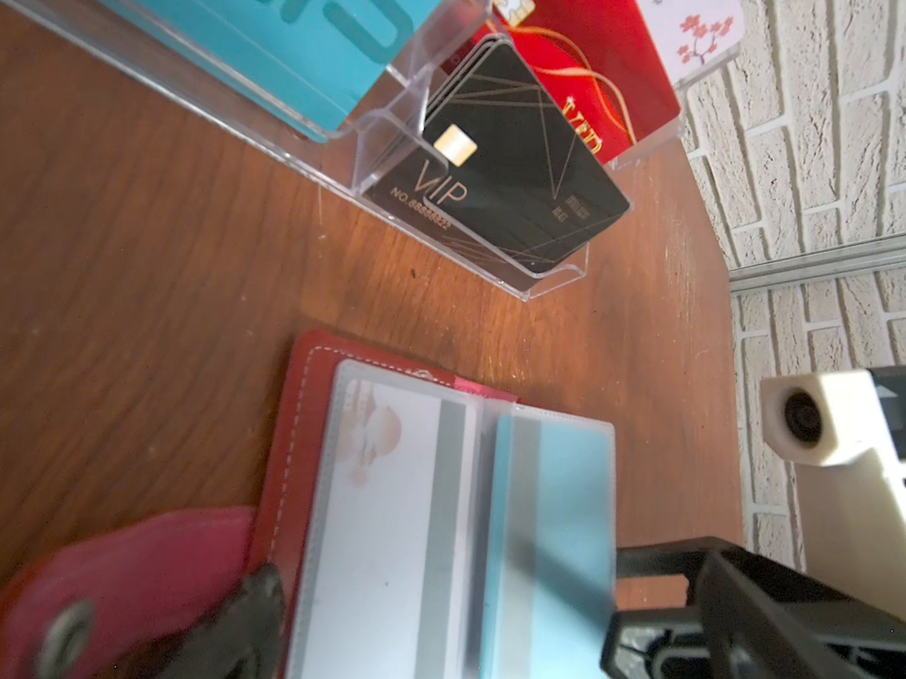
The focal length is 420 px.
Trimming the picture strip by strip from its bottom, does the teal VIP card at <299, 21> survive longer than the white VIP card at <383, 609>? Yes.
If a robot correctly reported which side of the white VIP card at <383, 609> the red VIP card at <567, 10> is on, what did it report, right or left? Right.
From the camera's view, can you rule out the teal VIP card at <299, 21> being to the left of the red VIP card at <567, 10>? No.
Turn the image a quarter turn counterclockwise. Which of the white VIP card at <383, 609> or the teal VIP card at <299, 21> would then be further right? The white VIP card.
